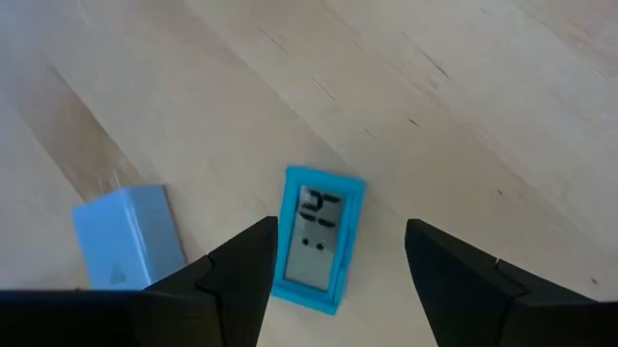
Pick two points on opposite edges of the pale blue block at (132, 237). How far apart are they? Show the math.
True size ≈ 5.0 cm
Opposite edges: (82, 253), (175, 225)
Apparent size = sqrt((175 - 82)^2 + (253 - 225)^2) = 97 px
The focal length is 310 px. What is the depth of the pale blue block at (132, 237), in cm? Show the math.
Distance from the camera = focal length * true size / apparent size = 310 * 5.0 / 97 = 16.0 cm
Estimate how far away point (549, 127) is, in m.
0.122
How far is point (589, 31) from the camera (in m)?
0.117
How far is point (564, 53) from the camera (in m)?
0.119
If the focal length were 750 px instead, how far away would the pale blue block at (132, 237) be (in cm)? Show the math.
Distance from the camera = focal length * true size / apparent size = 750 * 5.0 / 97 = 38.7 cm
